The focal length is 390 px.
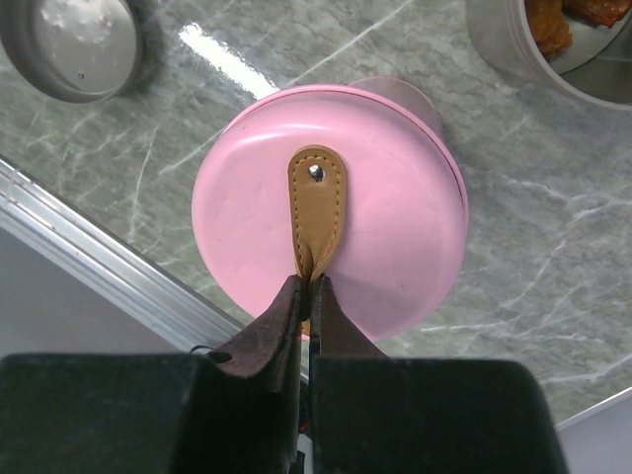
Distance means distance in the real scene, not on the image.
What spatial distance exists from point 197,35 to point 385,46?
0.511 feet

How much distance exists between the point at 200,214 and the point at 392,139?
7.7 centimetres

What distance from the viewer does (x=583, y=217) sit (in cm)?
32.0

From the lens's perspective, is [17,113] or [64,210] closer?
[17,113]

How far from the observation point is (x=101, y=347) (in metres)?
0.528

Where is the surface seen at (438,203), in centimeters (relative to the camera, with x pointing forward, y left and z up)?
(12.5, -3.7, 1.0)

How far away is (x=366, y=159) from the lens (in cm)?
12.2

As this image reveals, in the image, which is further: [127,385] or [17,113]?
[17,113]

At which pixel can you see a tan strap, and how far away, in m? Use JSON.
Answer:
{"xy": [316, 202], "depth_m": 0.131}

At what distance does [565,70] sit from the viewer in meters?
0.272

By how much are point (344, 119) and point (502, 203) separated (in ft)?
0.836

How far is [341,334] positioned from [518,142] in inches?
11.03

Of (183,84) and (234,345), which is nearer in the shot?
(234,345)

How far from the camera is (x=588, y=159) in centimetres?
29.9

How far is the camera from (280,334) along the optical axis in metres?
0.088

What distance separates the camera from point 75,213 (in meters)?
0.433

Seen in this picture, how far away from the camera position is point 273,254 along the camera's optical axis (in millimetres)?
150

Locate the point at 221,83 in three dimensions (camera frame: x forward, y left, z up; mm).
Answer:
(333, 88, 130)

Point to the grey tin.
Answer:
(499,50)
